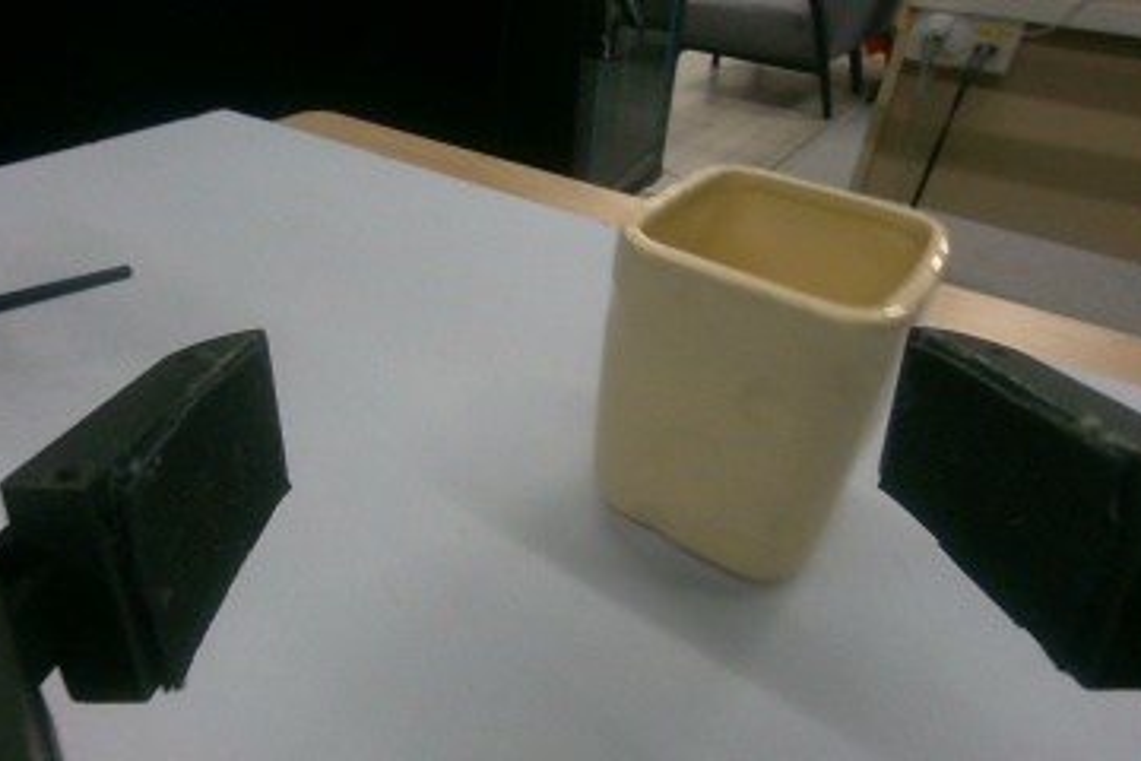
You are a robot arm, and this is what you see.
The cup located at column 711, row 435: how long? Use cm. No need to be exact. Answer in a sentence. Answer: I'd say 13 cm.
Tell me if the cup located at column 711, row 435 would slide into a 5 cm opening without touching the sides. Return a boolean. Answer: False
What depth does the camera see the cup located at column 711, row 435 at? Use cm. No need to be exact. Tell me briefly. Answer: 21 cm, roughly.
